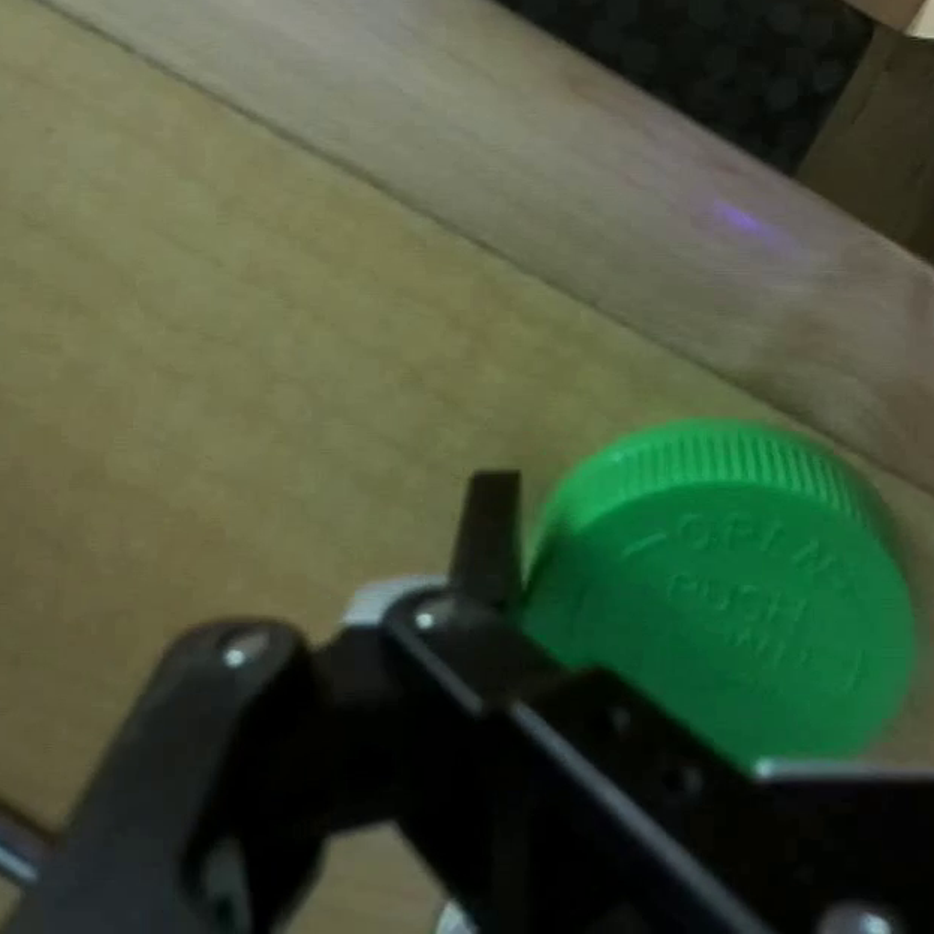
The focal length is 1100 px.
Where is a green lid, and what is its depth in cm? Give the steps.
Location: (726, 606)
Edges: (561, 479), (909, 679)
Span in pixels = √((909 - 561)² + (679 - 479)²) = 401 px
True span ≈ 6.0 cm
Distance = focal length · true span / span in pixels = 1100 · 6.0 / 401 = 16.5 cm
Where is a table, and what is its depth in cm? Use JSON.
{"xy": [105, 289], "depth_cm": 16.1}
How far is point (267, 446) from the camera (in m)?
0.17
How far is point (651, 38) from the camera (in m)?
0.43
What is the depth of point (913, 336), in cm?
16.6
